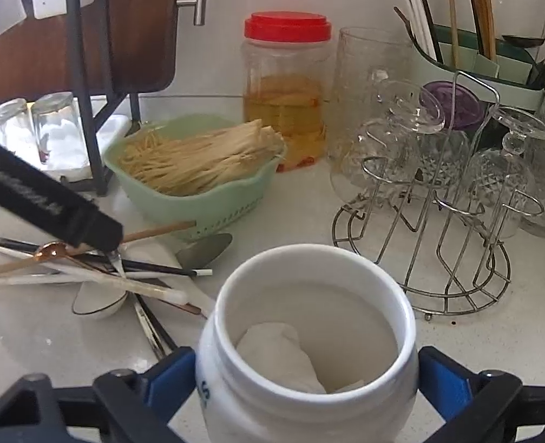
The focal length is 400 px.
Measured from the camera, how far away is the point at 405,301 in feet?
0.39

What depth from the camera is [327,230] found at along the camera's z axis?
361 mm

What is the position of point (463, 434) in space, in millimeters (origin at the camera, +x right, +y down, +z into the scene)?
(34, 38, 59)

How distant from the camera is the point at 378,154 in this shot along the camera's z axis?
31.7 centimetres

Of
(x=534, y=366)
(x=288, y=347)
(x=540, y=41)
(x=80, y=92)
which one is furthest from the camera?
(x=540, y=41)

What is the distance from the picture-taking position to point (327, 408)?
0.09 meters

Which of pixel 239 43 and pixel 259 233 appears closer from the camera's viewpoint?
pixel 259 233

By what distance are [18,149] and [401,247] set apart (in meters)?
0.46

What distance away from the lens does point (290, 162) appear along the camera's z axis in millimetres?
439

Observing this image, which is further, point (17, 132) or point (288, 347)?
point (17, 132)

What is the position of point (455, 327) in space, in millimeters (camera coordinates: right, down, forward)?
(139, 79, 274)

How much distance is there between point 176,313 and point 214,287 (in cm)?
3.8

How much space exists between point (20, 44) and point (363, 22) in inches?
16.35

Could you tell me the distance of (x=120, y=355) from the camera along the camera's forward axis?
9.72 inches

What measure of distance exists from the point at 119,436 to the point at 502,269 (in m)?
0.35

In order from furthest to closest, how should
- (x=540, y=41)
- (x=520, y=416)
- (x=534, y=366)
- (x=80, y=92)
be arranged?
(x=540, y=41), (x=80, y=92), (x=534, y=366), (x=520, y=416)

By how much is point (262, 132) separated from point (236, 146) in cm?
2.4

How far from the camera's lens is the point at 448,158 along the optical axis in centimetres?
32.0

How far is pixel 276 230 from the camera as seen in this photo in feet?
1.18

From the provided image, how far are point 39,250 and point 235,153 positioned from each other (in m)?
0.18

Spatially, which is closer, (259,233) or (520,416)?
(520,416)

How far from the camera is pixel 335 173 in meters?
0.44

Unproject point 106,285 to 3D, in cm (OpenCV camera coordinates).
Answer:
(-12.7, 4.6, 28.3)
